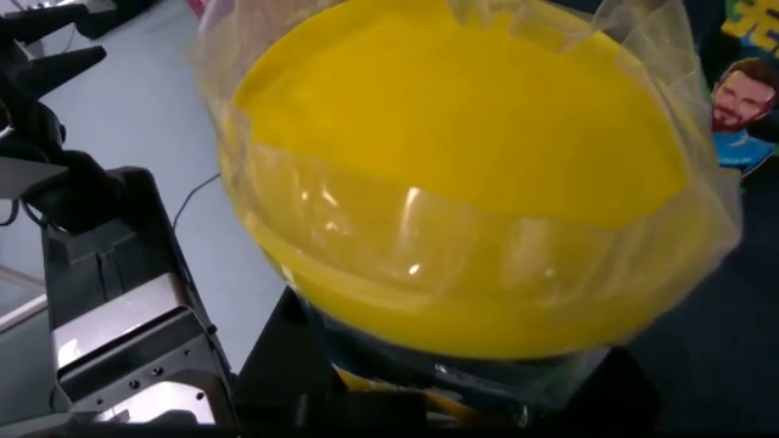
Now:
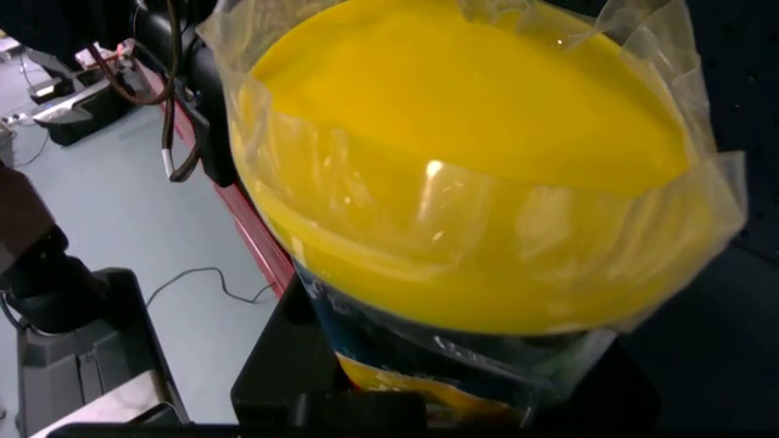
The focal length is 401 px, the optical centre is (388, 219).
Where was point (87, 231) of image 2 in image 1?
[116, 130]
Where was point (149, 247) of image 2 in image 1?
[177, 151]
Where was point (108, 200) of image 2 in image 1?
[136, 99]
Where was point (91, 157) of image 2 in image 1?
[118, 53]
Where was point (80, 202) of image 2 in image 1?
[109, 100]
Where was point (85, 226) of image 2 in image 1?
[115, 125]
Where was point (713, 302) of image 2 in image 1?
out of view
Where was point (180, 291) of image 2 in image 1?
[208, 197]
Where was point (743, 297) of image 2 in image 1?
out of view
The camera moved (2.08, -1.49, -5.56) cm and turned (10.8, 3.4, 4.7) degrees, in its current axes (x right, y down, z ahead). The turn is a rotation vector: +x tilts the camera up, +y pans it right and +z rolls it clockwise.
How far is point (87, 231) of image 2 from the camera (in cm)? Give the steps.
Match in image 1: (116, 130)
Lens distortion: small
With the camera's turn undone = (116, 130) rotated by (-10.8, -3.4, -4.7) degrees = (82, 229)
Parallax in x = 82 - 87 = -5 px, too small to triangulate
Depth by eye ~ 186.6 cm
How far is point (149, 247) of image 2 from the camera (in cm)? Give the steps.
Match in image 1: (177, 151)
Lens distortion: small
With the camera's turn undone = (177, 151) rotated by (-10.8, -3.4, -4.7) degrees = (146, 245)
Parallax in x = 146 - 149 = -3 px, too small to triangulate
Depth by eye ~ 170.6 cm
